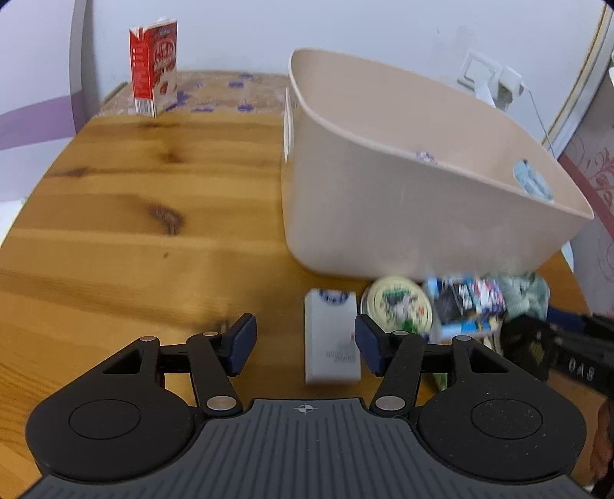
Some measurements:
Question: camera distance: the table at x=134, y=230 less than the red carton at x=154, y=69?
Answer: Yes.

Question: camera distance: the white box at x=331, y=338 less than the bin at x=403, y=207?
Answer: No.

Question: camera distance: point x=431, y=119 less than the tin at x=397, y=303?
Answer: No.

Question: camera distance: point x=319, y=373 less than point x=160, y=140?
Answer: Yes.

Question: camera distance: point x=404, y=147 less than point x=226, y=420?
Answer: No.

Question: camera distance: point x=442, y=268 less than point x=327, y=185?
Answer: No.

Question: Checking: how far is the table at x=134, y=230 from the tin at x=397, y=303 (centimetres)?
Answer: About 20.9 centimeters apart.

